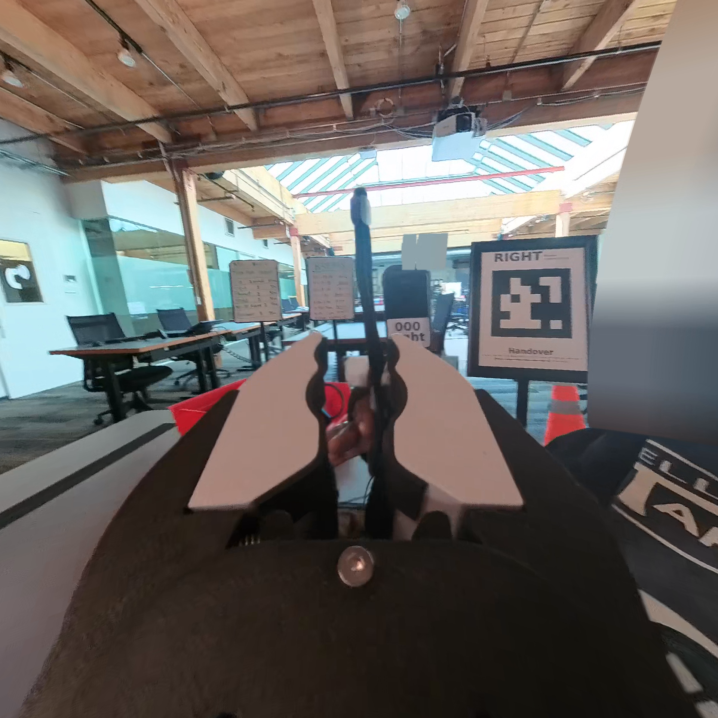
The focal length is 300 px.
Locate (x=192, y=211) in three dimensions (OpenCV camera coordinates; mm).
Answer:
(-2435, -2157, 4393)

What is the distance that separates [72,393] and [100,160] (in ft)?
10.860

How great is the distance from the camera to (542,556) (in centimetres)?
5.4

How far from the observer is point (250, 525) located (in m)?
0.063

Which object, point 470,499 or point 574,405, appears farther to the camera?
point 574,405

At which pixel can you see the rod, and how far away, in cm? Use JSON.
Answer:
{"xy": [363, 272], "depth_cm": 14.0}

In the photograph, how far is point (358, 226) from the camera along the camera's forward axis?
13.0 cm

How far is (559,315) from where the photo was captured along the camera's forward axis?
2.013 ft

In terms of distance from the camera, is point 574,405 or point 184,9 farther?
point 184,9

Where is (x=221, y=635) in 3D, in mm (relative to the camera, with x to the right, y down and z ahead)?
(-19, 39, 42)

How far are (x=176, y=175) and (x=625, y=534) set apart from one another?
5.569m

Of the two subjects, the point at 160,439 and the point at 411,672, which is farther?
the point at 160,439

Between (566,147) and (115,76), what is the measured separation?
20.729 feet

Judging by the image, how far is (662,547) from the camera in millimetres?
217

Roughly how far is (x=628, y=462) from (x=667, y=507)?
4.2cm

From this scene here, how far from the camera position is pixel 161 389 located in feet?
12.576

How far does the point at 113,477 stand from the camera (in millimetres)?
527

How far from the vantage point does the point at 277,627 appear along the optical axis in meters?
0.043
